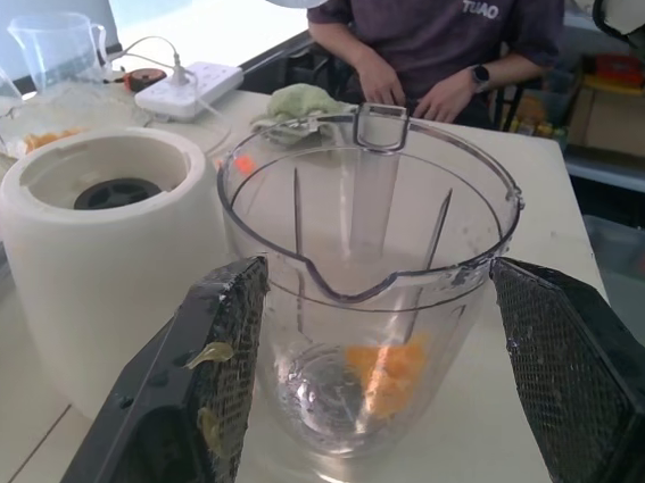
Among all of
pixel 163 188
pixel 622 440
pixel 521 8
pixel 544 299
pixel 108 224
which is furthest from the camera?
pixel 521 8

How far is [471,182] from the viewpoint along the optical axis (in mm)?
220

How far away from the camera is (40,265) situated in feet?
0.726

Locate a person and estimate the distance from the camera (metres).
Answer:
[452, 21], 0.943 metres

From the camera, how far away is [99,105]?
1.830 ft

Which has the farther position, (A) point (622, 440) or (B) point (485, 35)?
(B) point (485, 35)

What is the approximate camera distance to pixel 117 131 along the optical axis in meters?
0.280

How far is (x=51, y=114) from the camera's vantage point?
53.6 cm

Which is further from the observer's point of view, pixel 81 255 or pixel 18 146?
pixel 18 146

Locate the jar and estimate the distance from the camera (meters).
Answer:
(372, 292), 0.144 meters

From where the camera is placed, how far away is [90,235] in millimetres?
214

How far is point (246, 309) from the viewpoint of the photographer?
0.087 meters

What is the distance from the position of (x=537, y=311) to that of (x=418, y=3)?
1.025 metres

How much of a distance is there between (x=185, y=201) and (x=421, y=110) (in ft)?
2.923

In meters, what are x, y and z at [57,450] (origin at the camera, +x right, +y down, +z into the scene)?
(-0.164, 0.130, 0.281)

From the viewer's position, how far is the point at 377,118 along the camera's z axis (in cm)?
24.3

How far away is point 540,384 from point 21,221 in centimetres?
23.2

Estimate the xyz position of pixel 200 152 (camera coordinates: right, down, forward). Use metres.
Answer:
(-0.071, -0.052, 0.264)

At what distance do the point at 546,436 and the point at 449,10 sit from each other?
103.0 cm
